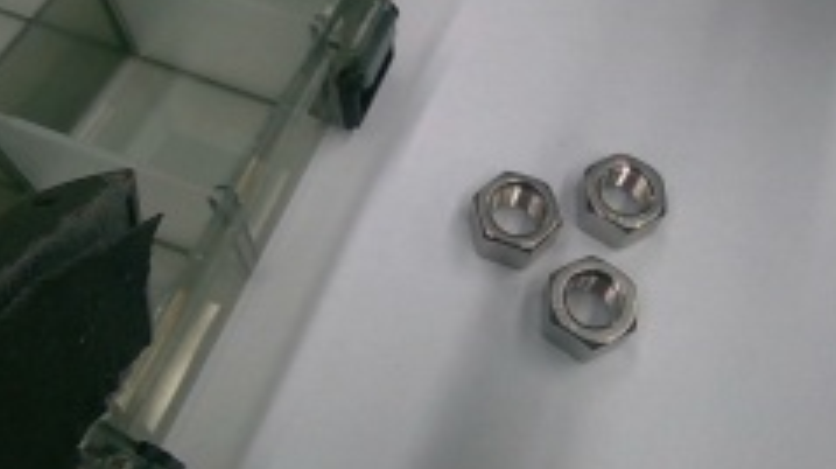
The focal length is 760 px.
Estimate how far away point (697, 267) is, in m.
0.199
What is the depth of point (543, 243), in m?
0.188
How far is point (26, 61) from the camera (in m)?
0.177
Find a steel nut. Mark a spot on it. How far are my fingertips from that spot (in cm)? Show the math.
Where the fingertips would meet: pixel (512, 197), depth ≈ 11.4 cm
Steel nut: pixel (515, 215), depth ≈ 20.0 cm
Forward = object depth − fingertip depth = 20.0 − 11.4 = 8.6 cm
Right of the fingertips ≈ 0.8 cm
Down from the fingertips ≈ 1.0 cm
Total distance = √(forward² + right² + down²) = √(8.6² + 0.8² + 1.0²) = 8.7 cm
